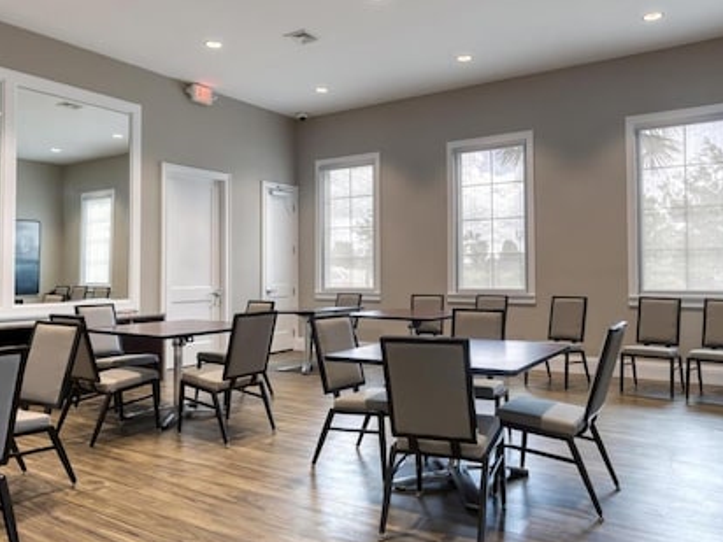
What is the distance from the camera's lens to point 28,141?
219 inches

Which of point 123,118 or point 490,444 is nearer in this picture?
point 490,444

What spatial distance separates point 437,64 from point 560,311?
117 inches

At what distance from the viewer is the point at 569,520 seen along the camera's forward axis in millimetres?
2704

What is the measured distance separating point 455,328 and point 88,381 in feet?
8.70

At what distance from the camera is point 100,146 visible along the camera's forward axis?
6259 millimetres

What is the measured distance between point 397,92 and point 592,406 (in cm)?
554

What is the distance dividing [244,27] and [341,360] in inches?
142

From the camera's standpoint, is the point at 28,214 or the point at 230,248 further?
the point at 230,248

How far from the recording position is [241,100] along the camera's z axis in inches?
307

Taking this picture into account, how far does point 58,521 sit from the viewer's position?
9.46 feet

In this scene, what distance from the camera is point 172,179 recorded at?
700 centimetres

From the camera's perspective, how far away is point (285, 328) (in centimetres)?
847

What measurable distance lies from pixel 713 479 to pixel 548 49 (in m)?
4.38

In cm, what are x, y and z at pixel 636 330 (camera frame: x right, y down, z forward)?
(282, 61, 599)

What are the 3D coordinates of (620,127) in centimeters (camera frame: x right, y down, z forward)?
(275, -153, 615)

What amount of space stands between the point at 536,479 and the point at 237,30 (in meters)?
4.60

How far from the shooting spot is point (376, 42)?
5815 millimetres

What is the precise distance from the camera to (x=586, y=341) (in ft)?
20.9

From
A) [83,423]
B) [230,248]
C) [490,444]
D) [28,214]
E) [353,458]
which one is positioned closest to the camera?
[490,444]

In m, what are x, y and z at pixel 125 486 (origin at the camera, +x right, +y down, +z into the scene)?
(-1.28, 1.17, 3.34)

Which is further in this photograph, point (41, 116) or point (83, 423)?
point (41, 116)

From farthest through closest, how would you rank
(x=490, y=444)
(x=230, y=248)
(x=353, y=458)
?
(x=230, y=248) → (x=353, y=458) → (x=490, y=444)
